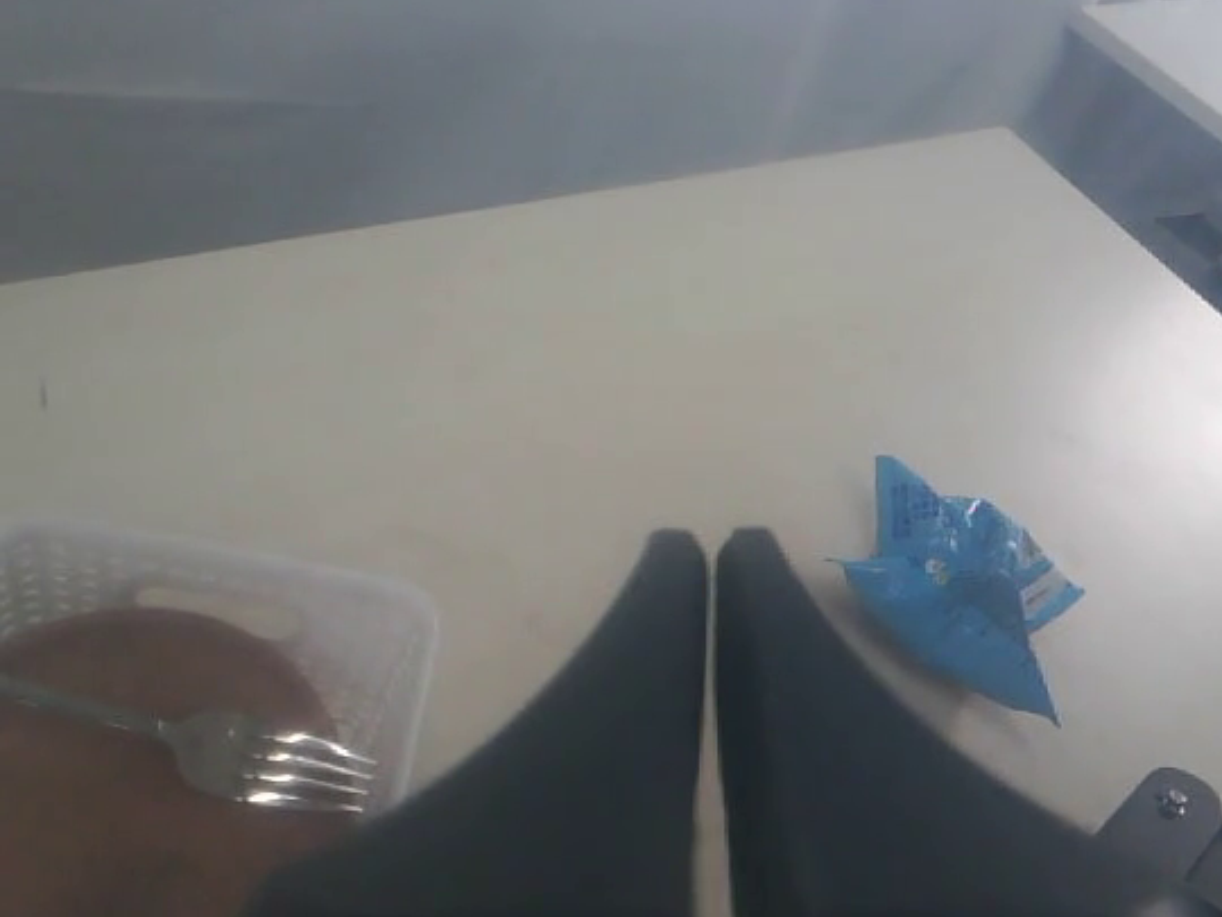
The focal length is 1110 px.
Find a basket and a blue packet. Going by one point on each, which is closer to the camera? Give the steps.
Basket: at (358, 632), depth ≈ 39.8 cm
Blue packet: at (958, 583), depth ≈ 51.9 cm
Comparison: 39.8 < 51.9
Closer: basket
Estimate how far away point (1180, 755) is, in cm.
57.6
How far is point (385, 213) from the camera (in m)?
0.979
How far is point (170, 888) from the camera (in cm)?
35.5
